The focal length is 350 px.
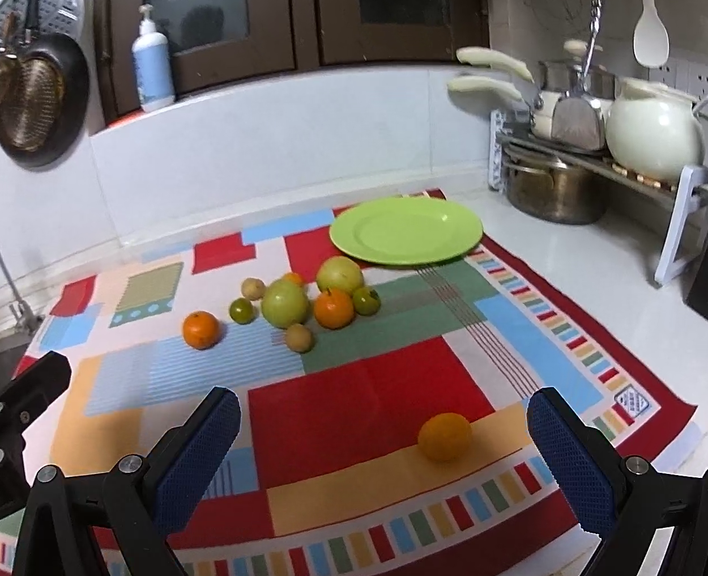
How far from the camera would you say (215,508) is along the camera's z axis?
0.656ft

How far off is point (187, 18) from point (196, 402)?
599mm

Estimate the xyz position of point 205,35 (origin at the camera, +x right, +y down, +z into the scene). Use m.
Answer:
(-0.268, -0.429, 0.446)

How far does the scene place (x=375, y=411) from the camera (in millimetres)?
265

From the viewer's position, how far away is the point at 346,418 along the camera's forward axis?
262 mm

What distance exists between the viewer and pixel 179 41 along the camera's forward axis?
438 mm

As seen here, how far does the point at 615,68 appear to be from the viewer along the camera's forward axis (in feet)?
1.349

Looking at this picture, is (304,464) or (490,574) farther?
(304,464)

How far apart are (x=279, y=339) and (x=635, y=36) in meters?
0.657

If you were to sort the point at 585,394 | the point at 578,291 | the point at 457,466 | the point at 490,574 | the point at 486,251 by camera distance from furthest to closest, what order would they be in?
the point at 486,251, the point at 578,291, the point at 585,394, the point at 457,466, the point at 490,574

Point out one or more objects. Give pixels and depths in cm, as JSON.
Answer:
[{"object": "plain lime-green plate", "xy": [406, 230], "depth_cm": 51.6}, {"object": "cream pot", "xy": [653, 130], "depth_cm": 27.2}]

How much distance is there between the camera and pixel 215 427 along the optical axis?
0.092 m

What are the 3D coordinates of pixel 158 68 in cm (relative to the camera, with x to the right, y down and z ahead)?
(-31.5, -33.9, 40.6)

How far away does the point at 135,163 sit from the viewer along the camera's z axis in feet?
1.527

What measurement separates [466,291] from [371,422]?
0.646ft

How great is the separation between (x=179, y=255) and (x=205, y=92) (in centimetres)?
28.0

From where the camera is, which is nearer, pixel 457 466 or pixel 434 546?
pixel 434 546

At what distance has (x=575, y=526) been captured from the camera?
15.3 centimetres
